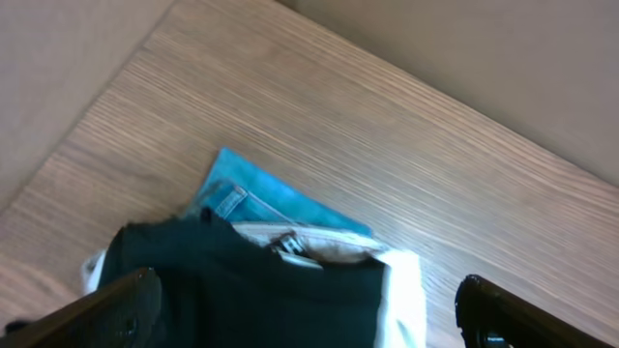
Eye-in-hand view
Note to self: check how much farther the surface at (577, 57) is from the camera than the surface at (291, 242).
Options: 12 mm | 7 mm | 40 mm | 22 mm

40 mm

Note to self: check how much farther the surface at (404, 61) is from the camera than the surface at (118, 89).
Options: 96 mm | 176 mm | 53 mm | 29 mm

53 mm

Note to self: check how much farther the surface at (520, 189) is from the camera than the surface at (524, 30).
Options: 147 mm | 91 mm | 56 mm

91 mm

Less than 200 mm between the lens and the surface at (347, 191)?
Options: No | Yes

No

